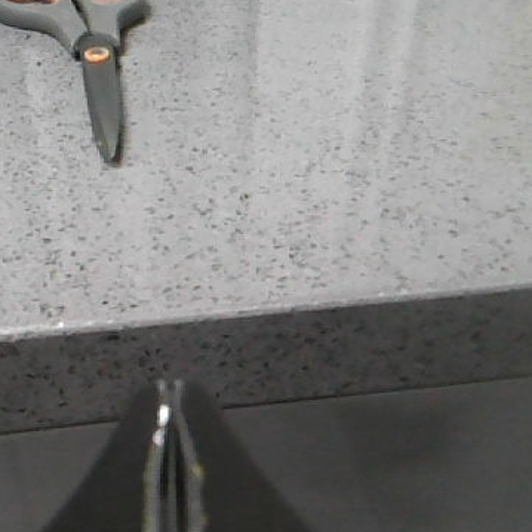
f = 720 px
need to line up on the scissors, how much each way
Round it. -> Left 4 cm, then up 5 cm.
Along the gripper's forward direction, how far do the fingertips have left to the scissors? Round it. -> 28 cm.
